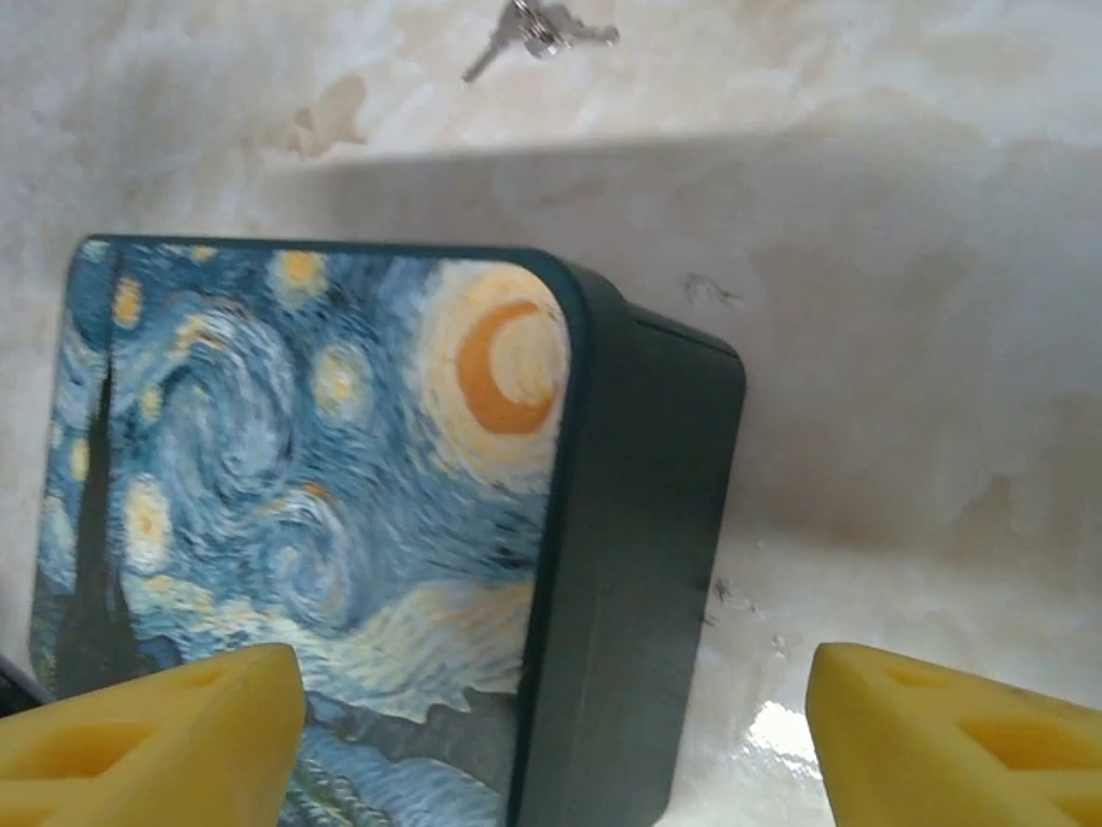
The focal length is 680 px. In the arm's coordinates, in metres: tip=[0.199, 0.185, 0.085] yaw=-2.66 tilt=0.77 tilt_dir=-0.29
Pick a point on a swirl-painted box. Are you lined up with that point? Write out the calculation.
Swirl-painted box: at (422, 466)
Spot straight below the gripper: (587, 662)
Gap right in the image ≈ -0.025 m
Gap up in the image ≈ 0.029 m
Image right, in the arm's axes = (cos(yaw), sin(yaw)) = (cos(-2.66), sin(-2.66)) = (-0.886, -0.463)
Image up, in the arm's axes = (-sin(yaw), cos(yaw)) = (0.463, -0.886)
Move = gap right × image right + gap up × image up = -0.025 × (-0.886, -0.463) + 0.029 × (0.463, -0.886) = (0.036, -0.014) m
New position = tip + move = (0.199, 0.185) + (0.036, -0.014) = (0.235, 0.171) m
Distance to move = √(0.036² + (-0.014)²) = 0.039 m
Lined up (within 0.02 m)? 0.039 ≥ 0.02, so no
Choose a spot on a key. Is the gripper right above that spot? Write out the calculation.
Key: at (510, 30)
Spot straight below the gripper: (587, 662)
Gap right in the image ≈ -0.064 m
Gap up in the image ≈ 0.155 m
Image right, in the arm's axes = (cos(yaw), sin(yaw)) = (cos(-2.66), sin(-2.66)) = (-0.886, -0.463)
Image up, in the arm's axes = (-sin(yaw), cos(yaw)) = (0.463, -0.886)
Move = gap right × image right + gap up × image up = -0.064 × (-0.886, -0.463) + 0.155 × (0.463, -0.886) = (0.128, -0.108) m
New position = tip + move = (0.199, 0.185) + (0.128, -0.108) = (0.327, 0.077) m
Distance to move = √(0.128² + (-0.108)²) = 0.167 m
Lined up (within 0.02 m)? 0.167 ≥ 0.02, so no
